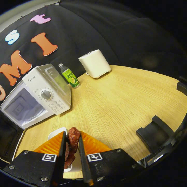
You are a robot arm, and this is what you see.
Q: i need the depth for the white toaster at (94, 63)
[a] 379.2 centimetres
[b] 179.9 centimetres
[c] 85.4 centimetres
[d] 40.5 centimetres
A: [d]
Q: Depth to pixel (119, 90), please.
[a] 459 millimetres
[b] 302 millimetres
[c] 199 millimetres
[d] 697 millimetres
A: [b]
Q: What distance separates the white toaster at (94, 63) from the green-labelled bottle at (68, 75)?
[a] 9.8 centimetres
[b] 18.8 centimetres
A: [b]
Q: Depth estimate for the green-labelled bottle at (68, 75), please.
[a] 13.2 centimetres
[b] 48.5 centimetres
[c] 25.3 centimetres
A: [b]
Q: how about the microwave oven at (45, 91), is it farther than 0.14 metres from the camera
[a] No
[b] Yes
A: [b]
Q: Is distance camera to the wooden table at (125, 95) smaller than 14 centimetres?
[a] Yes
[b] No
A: [b]
